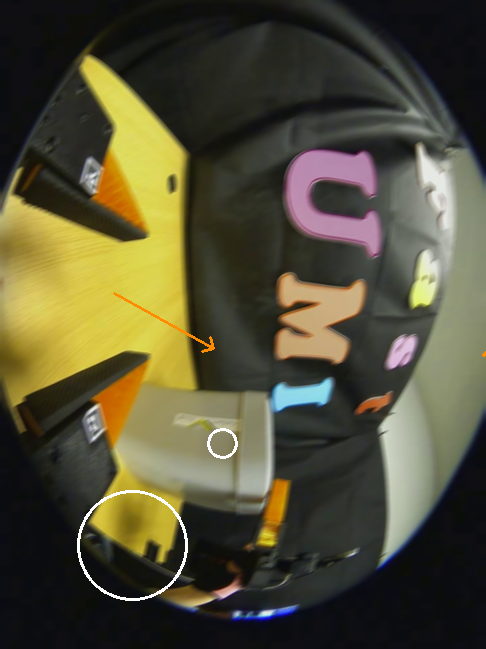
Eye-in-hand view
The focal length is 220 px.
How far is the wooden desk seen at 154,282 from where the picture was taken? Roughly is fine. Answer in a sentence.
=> The wooden desk seen at 154,282 is at a depth of 44 cm.
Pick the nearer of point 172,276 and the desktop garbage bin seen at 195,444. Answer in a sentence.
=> Between point 172,276 and the desktop garbage bin seen at 195,444, the one that comes first in depth is the desktop garbage bin seen at 195,444.
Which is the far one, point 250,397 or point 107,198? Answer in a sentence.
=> Of point 250,397 and point 107,198, the more distant from the viewpoint is point 250,397.
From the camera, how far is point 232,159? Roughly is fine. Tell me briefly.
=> The distance from the camera to point 232,159 is 46 cm.
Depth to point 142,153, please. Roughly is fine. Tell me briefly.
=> Point 142,153 sits 28 cm from the camera.
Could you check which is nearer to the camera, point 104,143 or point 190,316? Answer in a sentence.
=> Checking point 104,143 against point 190,316, the one with less depth is point 104,143.
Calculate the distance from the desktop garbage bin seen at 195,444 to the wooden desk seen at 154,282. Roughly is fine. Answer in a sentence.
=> A string stretched from the desktop garbage bin seen at 195,444 to the wooden desk seen at 154,282 would measure 35 cm.
